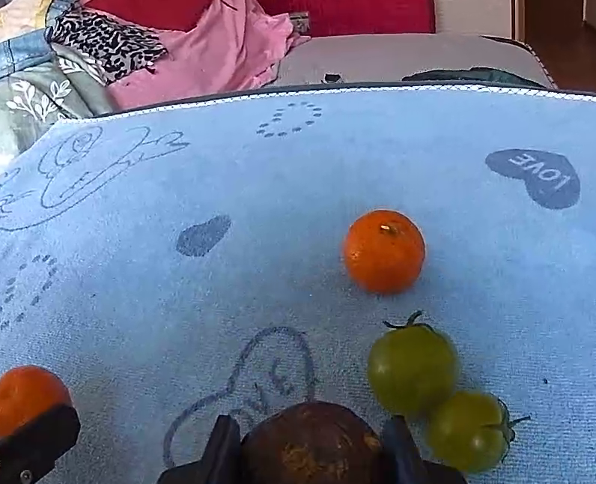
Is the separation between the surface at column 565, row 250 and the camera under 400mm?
Yes.
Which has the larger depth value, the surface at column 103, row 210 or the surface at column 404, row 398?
Between the surface at column 103, row 210 and the surface at column 404, row 398, the object deeper in the scene is the surface at column 103, row 210.
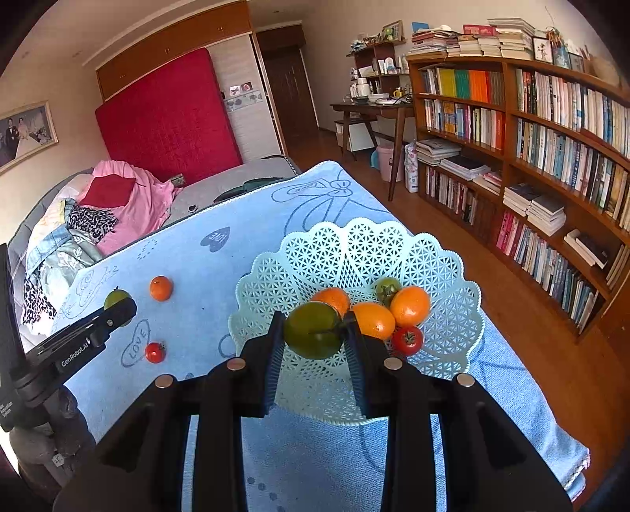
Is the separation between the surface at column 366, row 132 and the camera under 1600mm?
No.
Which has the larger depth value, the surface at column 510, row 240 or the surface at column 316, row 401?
Between the surface at column 510, row 240 and the surface at column 316, row 401, the object deeper in the scene is the surface at column 510, row 240.
